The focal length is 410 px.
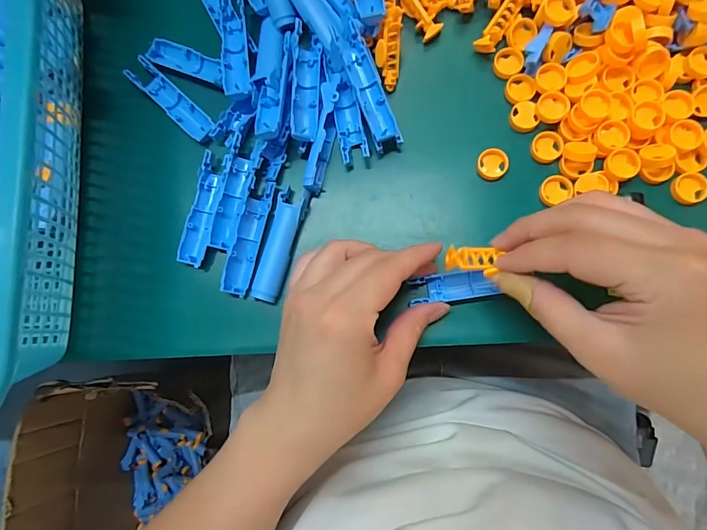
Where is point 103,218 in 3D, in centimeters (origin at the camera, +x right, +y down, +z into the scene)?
(-17.8, -3.3, 29.5)

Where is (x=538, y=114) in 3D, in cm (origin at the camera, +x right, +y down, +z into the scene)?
(12.2, -9.9, 27.3)

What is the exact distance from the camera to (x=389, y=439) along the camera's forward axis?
0.301 metres

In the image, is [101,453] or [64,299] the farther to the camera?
[101,453]

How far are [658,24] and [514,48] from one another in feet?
0.279

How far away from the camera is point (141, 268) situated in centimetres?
28.6

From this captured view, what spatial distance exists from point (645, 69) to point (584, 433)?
27.0cm

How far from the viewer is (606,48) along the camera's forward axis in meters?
0.259

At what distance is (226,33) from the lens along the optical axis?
0.948 ft

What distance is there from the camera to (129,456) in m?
0.859

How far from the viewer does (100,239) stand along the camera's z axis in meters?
0.292

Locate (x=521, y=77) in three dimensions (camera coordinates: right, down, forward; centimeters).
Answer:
(11.4, -12.7, 28.0)

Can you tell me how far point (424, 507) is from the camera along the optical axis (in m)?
0.262

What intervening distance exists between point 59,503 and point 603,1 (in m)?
0.988

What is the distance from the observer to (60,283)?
262mm

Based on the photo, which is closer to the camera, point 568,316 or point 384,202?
point 568,316

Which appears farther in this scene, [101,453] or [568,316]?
[101,453]

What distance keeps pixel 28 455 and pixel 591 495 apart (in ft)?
2.571

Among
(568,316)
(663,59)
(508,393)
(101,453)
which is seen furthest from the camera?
(101,453)

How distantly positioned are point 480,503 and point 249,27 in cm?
35.8

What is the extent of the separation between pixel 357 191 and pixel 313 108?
6.2 centimetres

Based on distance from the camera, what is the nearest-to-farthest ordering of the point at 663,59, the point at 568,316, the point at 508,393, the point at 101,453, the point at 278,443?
the point at 568,316 < the point at 278,443 < the point at 663,59 < the point at 508,393 < the point at 101,453

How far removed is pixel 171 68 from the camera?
0.300m
